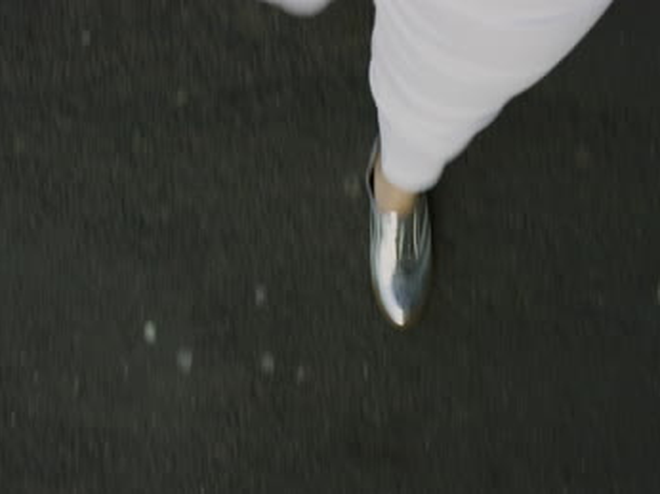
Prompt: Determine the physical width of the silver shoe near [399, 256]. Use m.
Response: The silver shoe near [399, 256] is roughly 0.08 meters across.

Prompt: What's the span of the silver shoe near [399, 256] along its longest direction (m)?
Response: Along its longest axis, the silver shoe near [399, 256] measures 0.25 meters.

